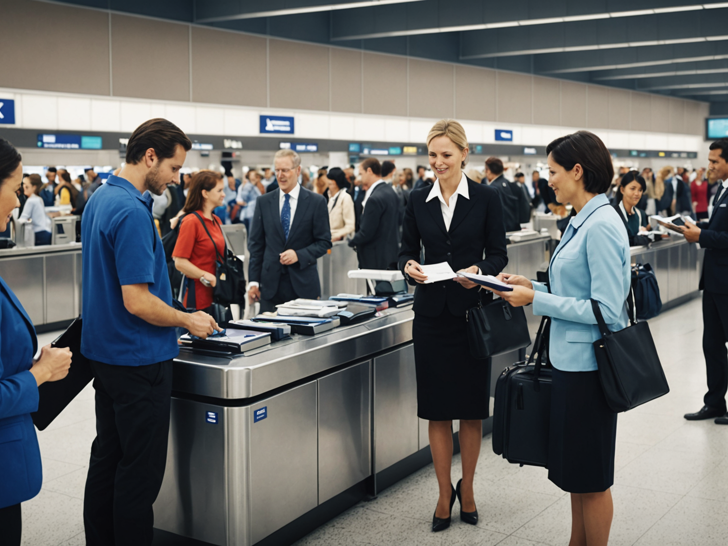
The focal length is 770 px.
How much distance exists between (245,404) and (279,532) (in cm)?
67

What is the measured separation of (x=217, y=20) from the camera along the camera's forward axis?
46.4 feet

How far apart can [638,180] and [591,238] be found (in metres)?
5.00

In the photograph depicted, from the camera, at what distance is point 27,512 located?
3696 millimetres

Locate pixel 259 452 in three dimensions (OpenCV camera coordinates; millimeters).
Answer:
(-417, 712, 3035)

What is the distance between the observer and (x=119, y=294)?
2.65 m

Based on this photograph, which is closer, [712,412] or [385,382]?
[385,382]

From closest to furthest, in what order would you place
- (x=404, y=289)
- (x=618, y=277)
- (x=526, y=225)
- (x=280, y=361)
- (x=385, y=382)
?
(x=618, y=277), (x=280, y=361), (x=385, y=382), (x=404, y=289), (x=526, y=225)

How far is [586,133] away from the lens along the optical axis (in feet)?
8.56

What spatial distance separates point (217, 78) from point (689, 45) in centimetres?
1173

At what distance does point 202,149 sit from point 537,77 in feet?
37.9

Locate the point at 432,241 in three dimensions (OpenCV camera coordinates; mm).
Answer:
(314, -146, 3503)

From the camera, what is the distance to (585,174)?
267cm

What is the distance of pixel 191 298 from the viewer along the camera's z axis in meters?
4.81

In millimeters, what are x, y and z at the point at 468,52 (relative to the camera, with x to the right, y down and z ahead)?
(2642, -5585, 19465)

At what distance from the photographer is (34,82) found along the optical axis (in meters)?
12.4

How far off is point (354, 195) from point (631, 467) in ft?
30.8

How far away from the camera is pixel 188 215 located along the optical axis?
4795 millimetres

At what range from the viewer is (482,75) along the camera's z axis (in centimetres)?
2079

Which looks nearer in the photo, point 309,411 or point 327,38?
point 309,411

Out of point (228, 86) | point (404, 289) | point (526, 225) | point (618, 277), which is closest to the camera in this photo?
point (618, 277)

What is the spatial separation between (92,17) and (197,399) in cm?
1165

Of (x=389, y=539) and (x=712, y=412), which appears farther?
(x=712, y=412)
